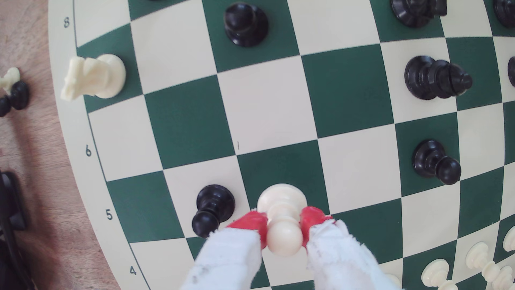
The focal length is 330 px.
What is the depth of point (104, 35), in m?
0.14
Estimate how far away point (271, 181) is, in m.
0.15
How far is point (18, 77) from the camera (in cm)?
14.2
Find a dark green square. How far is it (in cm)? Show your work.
Location: (185, 106)
Edges: (180, 84), (198, 161)
Size in pixels = √((198 - 180)² + (161 - 84)²) = 79 px
Physical size ≈ 3.7 cm
Distance = focal length · physical size / size in pixels = 330 · 3.7 / 79 = 15.5 cm
